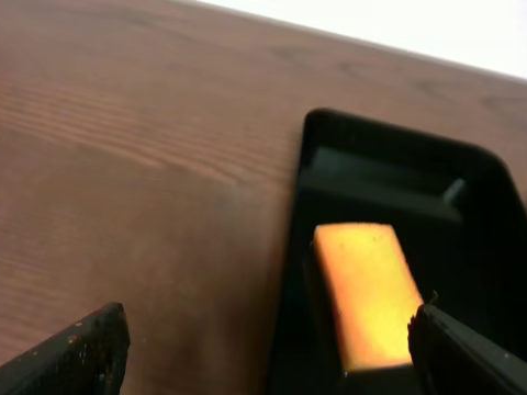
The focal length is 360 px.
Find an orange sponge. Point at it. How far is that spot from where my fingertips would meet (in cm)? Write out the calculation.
Where the fingertips would meet: at (265, 324), depth ≈ 9.5 cm
Orange sponge: at (374, 296), depth ≈ 21.9 cm
Forward = object depth - fingertip depth = 21.9 - 9.5 = 12.4 cm
Right of the fingertips ≈ 6.6 cm
Down from the fingertips ≈ 2.7 cm
Distance = √(forward² + right² + down²) = √(12.4² + 6.6² + 2.7²) = 14.3 cm
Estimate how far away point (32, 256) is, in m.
0.23
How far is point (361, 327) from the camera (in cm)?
20.5
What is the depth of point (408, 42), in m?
0.52
